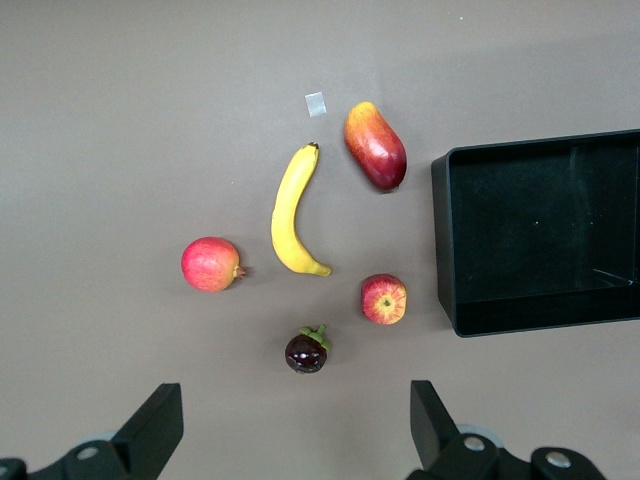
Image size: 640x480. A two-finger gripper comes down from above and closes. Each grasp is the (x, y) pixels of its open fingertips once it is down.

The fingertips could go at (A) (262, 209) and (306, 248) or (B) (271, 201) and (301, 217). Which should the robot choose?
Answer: B

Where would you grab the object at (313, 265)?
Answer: [[266, 217], [304, 213]]

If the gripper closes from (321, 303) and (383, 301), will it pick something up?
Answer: No

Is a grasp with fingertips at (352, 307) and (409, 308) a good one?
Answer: Yes

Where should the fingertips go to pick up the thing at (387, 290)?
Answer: [[354, 295], [409, 297]]

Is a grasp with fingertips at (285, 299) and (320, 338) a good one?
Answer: No

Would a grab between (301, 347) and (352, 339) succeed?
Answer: No

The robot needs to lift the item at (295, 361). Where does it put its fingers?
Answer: [[279, 346], [334, 350]]

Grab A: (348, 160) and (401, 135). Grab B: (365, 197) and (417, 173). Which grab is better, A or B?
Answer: A

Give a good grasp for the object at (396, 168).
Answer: [[350, 166], [400, 129]]

